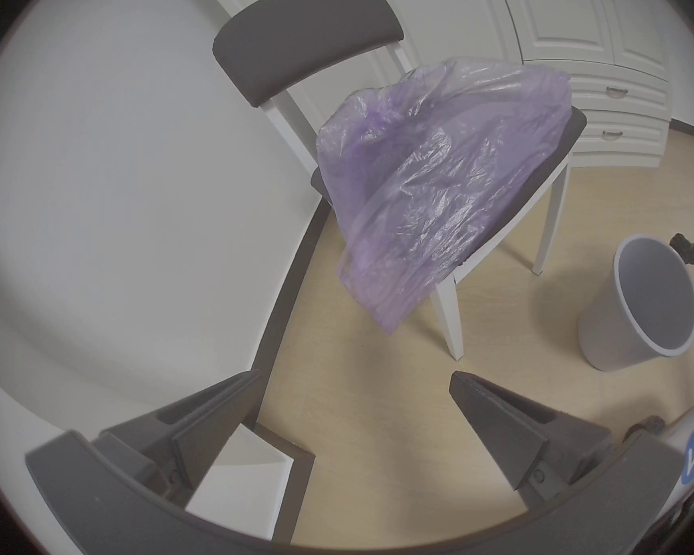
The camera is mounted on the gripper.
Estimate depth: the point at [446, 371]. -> 455 millimetres
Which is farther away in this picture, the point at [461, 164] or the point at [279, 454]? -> The point at [279, 454]
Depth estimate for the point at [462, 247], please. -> 122 millimetres
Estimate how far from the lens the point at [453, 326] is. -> 290 millimetres
